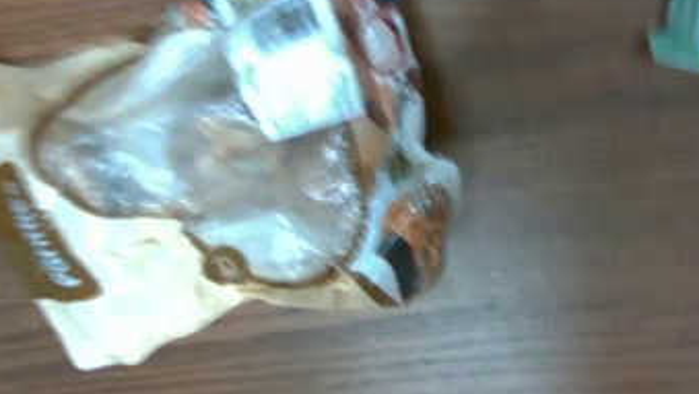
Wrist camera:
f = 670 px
**What depth would a depth sensor at the camera report for the spot at (588, 56)?**
9.5in

**Measure the straight-line distance from the spot at (231, 209) to the spot at (518, 104).**
4.6in

**depth from camera for the spot at (231, 209)**
10.6in

